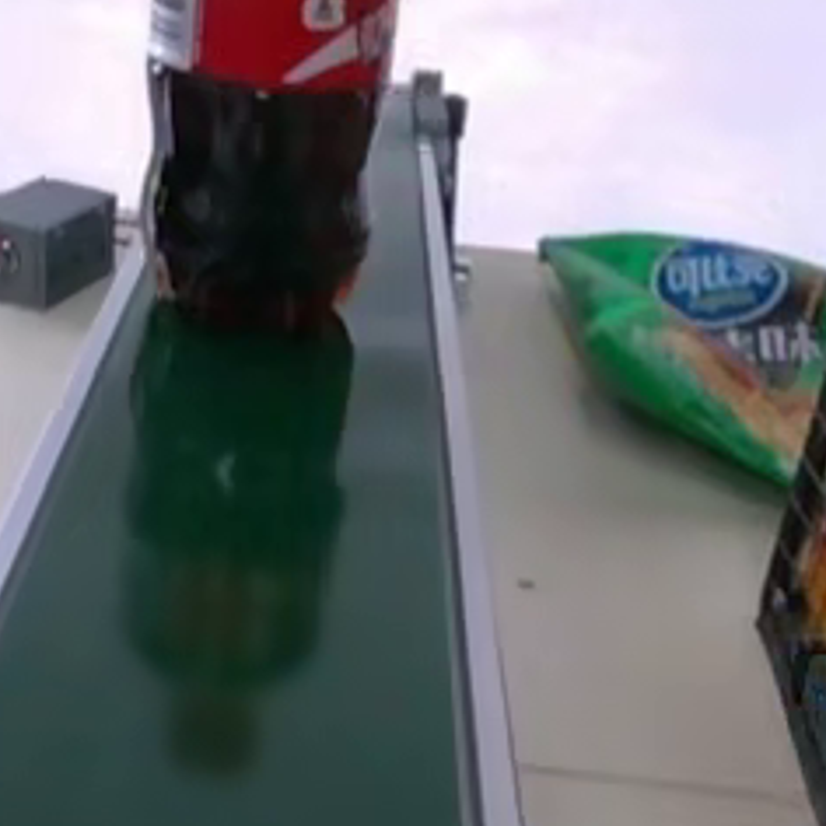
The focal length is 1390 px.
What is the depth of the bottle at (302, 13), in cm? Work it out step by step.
True span ≈ 5.7 cm
Edge pixels: (154, 4), (392, 20)
Apparent span = √((392 - 154)² + (20 - 4)²) = 239 px
Distance from the camera = focal length × true span / apparent span = 1390 × 5.7 / 239 = 33.2 cm
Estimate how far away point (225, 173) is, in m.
0.342
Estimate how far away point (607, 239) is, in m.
0.591
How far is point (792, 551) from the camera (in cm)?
38.4
